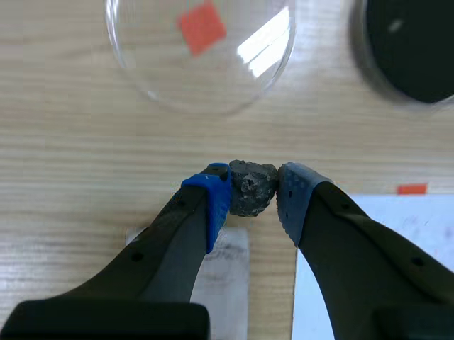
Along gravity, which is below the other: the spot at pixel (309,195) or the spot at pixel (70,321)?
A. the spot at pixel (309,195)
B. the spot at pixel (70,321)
A.

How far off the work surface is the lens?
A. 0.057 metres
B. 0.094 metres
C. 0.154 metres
C.

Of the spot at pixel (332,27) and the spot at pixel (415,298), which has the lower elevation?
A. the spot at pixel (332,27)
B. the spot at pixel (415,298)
A.

